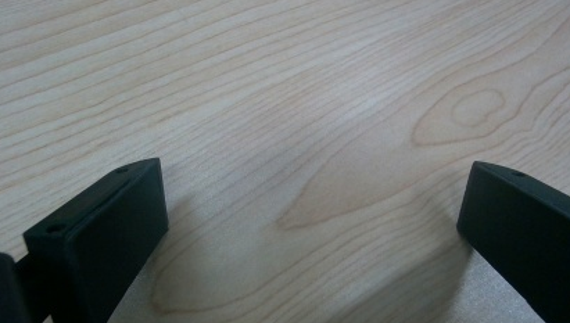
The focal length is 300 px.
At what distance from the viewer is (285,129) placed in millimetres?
111

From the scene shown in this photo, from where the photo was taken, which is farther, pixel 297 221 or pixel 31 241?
pixel 297 221

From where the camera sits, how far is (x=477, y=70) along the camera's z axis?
0.404 feet

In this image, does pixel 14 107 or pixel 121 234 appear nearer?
pixel 121 234

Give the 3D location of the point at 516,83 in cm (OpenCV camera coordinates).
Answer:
(9.3, -3.1, 12.0)

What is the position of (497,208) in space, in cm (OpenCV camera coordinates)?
(5.0, 1.1, 7.0)

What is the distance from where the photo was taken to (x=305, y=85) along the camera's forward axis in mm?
119

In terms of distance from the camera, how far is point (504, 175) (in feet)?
0.229

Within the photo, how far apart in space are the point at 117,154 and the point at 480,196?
0.114 meters

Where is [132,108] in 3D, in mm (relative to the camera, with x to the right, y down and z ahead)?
(-58, -20, 114)

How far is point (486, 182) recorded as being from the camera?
0.240 ft

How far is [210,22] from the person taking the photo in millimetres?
133

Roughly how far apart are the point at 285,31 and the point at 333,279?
102 mm

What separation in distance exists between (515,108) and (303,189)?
0.292ft

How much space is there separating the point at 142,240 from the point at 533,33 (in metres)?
0.173

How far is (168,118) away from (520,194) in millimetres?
108

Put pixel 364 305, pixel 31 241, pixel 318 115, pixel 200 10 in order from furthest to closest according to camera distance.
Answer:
pixel 200 10
pixel 318 115
pixel 364 305
pixel 31 241

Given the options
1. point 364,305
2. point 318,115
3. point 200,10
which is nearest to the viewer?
point 364,305

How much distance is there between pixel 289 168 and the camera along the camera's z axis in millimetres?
105

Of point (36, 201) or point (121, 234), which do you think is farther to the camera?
point (36, 201)

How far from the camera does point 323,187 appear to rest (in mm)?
102

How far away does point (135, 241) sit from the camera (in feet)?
0.237

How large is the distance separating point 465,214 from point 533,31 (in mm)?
102
